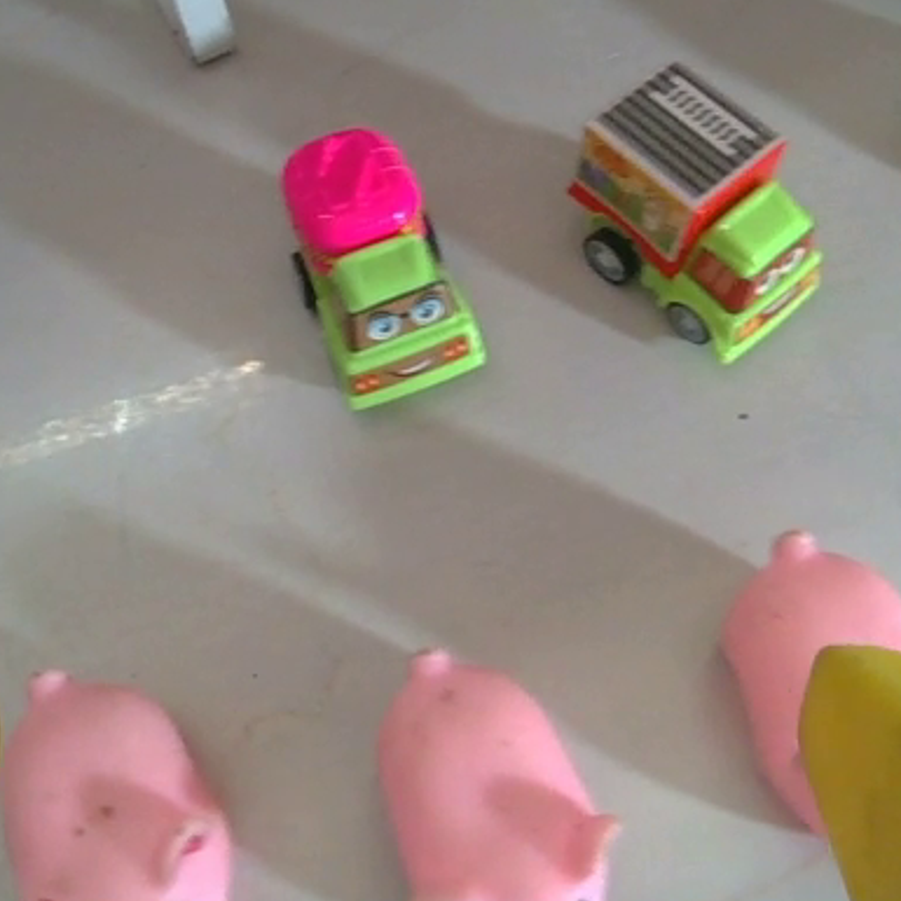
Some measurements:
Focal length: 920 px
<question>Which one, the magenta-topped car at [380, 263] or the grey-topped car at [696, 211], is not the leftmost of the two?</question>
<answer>the grey-topped car</answer>
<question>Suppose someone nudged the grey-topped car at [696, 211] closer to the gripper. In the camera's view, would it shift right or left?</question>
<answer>left</answer>
